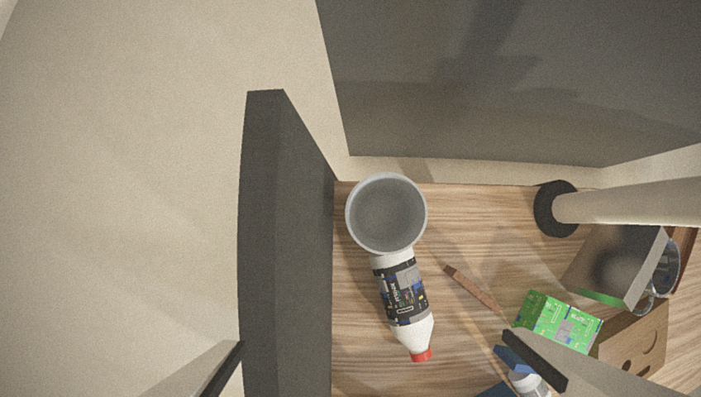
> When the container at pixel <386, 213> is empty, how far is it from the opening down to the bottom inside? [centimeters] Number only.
12.7
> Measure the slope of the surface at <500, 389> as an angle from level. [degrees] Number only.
90
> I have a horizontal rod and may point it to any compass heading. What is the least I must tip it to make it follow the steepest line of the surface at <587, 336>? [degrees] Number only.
0
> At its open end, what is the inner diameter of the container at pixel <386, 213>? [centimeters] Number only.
7.6
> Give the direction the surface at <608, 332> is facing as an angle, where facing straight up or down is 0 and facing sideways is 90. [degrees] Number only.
90
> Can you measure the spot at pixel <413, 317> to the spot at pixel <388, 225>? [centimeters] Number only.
13.0
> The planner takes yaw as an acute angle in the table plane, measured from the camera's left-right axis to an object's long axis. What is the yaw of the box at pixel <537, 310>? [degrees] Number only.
25
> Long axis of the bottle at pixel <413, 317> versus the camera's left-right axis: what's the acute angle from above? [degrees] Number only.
73
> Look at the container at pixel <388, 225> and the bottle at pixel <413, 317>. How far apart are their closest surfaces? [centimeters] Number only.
0.8
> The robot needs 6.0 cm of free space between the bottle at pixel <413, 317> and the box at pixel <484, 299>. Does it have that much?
No
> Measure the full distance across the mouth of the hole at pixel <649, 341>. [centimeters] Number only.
5.0
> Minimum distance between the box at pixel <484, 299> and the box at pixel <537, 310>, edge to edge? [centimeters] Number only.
5.8
